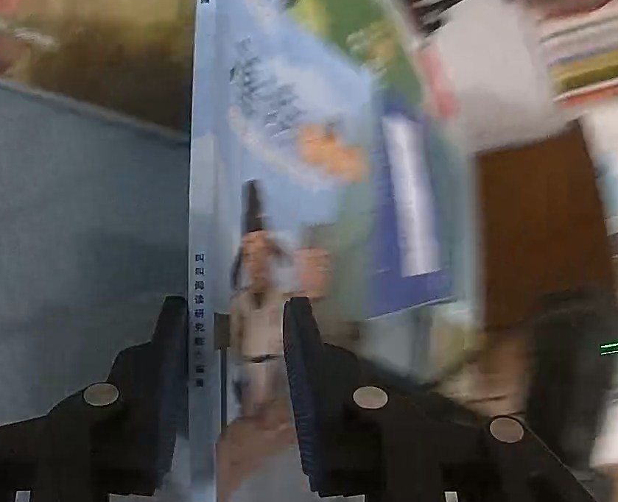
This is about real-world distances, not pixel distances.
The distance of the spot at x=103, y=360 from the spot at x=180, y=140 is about 8.6 centimetres.
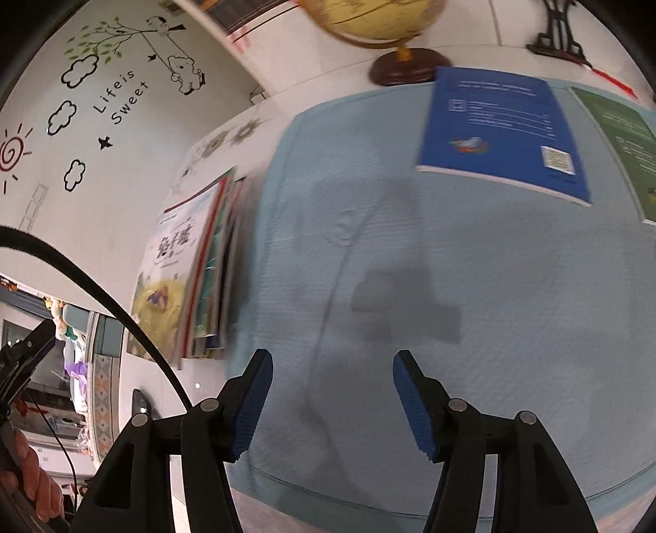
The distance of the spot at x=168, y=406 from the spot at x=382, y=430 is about 29.6 centimetres.
